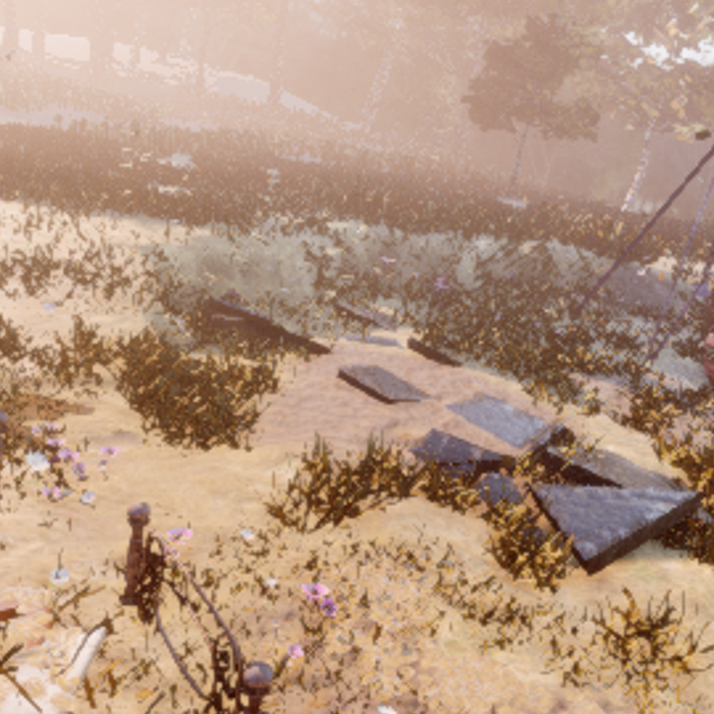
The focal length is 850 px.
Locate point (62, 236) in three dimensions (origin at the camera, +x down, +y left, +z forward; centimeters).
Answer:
(-217, 507, 1574)

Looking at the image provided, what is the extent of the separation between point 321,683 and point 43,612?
1.82 metres

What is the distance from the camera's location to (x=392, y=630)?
6.45m

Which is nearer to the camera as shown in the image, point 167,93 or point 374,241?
point 374,241

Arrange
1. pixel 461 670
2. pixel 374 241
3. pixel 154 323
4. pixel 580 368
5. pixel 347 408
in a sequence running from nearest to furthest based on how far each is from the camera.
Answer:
1. pixel 461 670
2. pixel 347 408
3. pixel 154 323
4. pixel 580 368
5. pixel 374 241

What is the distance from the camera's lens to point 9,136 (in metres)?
29.1

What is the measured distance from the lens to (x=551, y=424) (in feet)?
41.1

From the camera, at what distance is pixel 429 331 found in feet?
53.3

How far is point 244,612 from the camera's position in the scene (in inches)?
258

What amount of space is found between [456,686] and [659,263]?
22.5 meters

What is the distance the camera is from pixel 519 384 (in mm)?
14308

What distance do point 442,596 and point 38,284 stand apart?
8758 millimetres

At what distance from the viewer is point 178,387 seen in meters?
10.2

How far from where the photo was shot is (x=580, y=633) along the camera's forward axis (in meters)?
7.16

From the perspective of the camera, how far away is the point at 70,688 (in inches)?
177

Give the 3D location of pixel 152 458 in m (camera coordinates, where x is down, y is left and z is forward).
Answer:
(1.00, 1.98, 8.98)

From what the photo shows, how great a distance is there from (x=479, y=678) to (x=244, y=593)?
1.93 meters

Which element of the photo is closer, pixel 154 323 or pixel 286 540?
pixel 286 540

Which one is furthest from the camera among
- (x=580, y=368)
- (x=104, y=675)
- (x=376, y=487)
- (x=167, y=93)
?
(x=167, y=93)

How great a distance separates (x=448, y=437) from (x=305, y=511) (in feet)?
11.7

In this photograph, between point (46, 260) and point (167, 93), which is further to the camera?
point (167, 93)

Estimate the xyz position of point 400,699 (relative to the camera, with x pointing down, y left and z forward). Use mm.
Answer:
(2258, -331, 5774)

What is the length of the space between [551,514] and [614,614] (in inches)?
61.9
